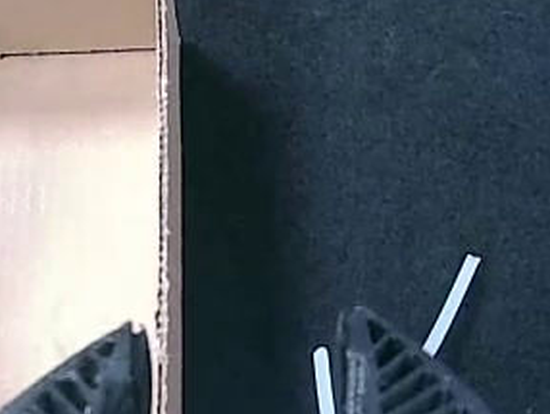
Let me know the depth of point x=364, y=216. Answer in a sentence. The camera sees point x=364, y=216 at a depth of 0.219 m.
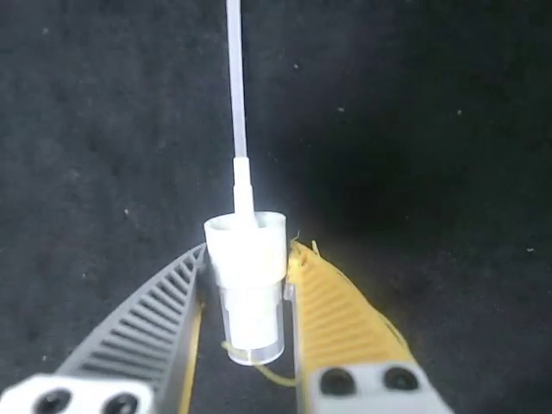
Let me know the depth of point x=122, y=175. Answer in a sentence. The camera sees point x=122, y=175 at a depth of 0.119 m.
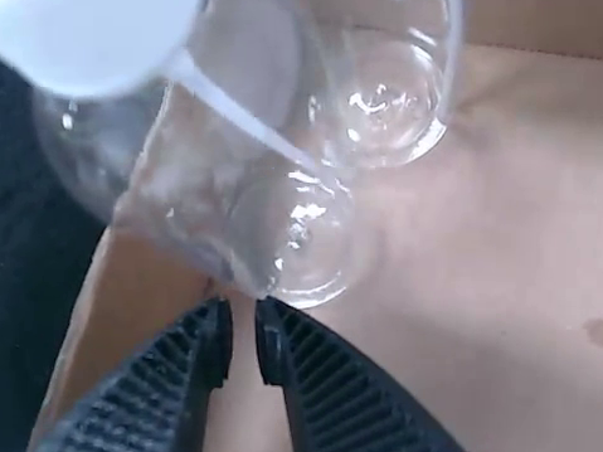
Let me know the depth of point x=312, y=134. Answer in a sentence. The camera sees point x=312, y=134 at a depth of 0.162 m.
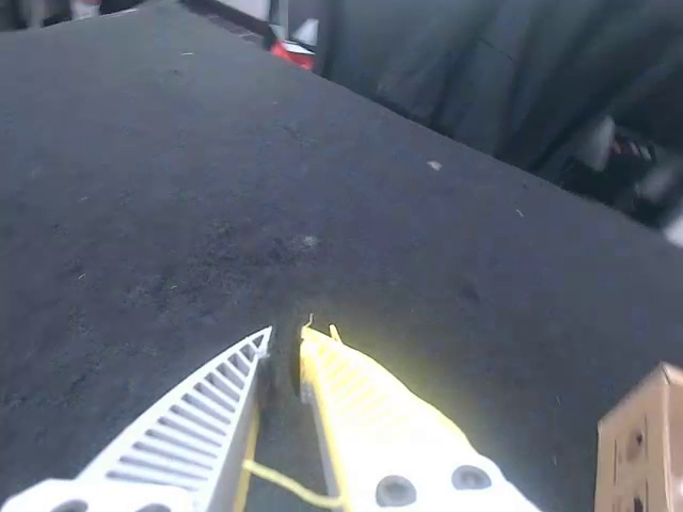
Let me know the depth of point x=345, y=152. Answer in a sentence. The camera sees point x=345, y=152 at a depth of 0.345 m.
